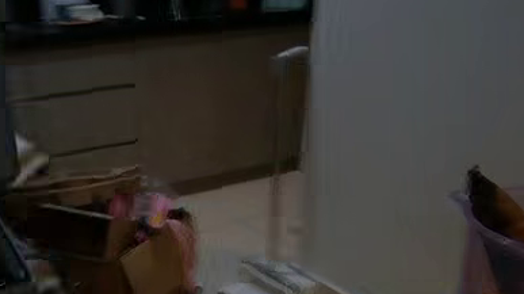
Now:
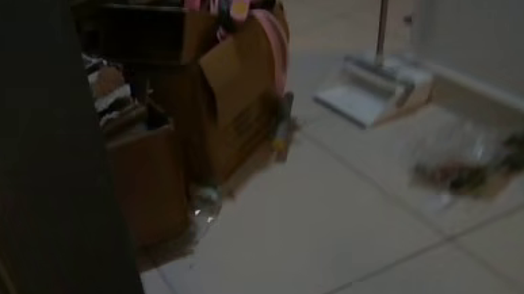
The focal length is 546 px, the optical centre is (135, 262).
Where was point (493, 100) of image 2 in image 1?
out of view
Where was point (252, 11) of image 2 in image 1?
[166, 221]
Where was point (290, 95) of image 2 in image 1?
[198, 288]
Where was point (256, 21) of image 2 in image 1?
[169, 228]
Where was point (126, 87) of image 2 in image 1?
[57, 278]
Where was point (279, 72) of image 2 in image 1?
[188, 270]
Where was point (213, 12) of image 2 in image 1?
[133, 219]
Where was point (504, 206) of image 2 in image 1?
out of view
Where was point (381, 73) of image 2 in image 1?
[273, 277]
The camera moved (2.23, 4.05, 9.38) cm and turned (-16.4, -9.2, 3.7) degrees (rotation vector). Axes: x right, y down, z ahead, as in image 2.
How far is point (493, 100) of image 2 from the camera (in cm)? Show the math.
In image 1: out of view, so can't triangulate
Depth by eye ≈ 112.9 cm
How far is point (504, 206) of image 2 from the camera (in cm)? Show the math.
In image 1: out of view, so can't triangulate
Depth by eye ≈ 101.9 cm
